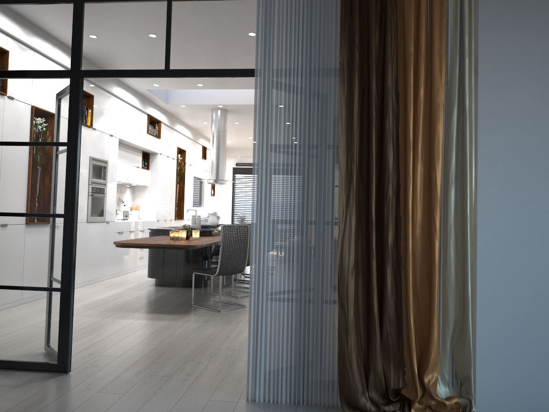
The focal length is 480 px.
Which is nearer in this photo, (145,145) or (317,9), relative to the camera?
(317,9)

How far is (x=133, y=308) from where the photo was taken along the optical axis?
5577mm

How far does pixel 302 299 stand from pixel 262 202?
0.64 meters

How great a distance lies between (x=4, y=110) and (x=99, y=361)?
200cm

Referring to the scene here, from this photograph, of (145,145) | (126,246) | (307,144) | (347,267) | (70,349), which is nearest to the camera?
(347,267)

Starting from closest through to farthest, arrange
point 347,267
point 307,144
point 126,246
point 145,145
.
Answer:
1. point 347,267
2. point 307,144
3. point 126,246
4. point 145,145

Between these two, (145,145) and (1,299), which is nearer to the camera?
(1,299)

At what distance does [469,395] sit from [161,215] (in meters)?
8.53

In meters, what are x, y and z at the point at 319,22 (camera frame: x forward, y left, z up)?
(3.01, -0.29, 1.09)

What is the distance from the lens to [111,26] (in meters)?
3.42

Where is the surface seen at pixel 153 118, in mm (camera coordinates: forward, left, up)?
(9801, 2504, 1551)

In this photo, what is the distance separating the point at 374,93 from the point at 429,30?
1.77 feet

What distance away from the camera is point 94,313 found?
5.27 meters

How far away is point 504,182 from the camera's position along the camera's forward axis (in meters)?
2.87

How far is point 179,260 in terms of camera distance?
23.4ft

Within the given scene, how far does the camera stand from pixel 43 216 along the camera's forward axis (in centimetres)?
340

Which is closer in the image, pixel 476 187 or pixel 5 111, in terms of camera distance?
pixel 476 187

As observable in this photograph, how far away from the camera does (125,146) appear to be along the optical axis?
900 cm

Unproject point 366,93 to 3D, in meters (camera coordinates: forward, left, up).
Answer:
(2.88, -0.56, 0.60)

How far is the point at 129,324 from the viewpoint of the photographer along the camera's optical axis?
4790mm

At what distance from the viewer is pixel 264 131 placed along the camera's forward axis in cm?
299

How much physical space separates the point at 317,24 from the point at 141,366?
2.71m

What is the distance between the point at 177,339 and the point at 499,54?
3.41 metres
